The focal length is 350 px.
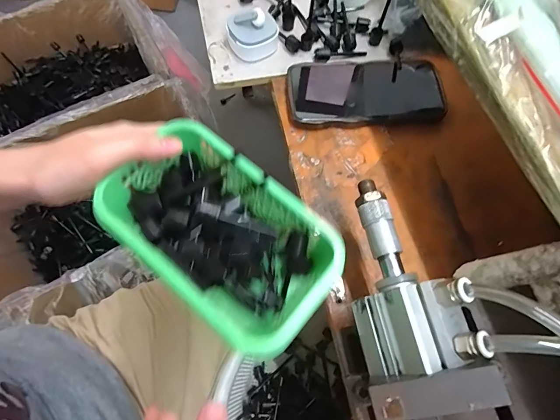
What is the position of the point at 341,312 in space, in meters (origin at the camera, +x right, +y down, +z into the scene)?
(0.054, 0.089, 0.302)

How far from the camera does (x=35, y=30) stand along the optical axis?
0.800m

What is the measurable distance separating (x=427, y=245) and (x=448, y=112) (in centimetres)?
15.5

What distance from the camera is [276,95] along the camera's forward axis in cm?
38.4

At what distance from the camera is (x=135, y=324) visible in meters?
0.409

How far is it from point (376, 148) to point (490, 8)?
0.153m

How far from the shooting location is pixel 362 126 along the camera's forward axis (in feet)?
1.217

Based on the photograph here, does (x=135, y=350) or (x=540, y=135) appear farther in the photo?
(x=135, y=350)

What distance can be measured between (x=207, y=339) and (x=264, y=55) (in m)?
0.347

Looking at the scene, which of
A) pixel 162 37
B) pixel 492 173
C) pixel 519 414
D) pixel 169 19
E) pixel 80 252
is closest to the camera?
pixel 519 414

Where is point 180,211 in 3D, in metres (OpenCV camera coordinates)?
(-0.067, 0.001, 0.234)

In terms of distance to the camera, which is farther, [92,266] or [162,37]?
[162,37]

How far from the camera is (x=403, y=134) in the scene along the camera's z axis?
365mm

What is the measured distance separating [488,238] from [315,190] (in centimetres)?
16.9

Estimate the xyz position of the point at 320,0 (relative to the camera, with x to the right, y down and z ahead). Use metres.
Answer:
(0.050, -0.258, 0.426)

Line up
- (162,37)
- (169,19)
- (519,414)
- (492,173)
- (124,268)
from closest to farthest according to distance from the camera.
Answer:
(519,414) → (492,173) → (124,268) → (162,37) → (169,19)

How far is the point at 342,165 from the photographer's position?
0.354 m

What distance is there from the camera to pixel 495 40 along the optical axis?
8.97 inches

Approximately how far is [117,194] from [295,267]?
0.452ft

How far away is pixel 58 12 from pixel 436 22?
869mm

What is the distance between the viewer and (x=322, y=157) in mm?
358

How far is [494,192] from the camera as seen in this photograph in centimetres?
34.6

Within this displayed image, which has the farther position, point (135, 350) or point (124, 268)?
point (124, 268)
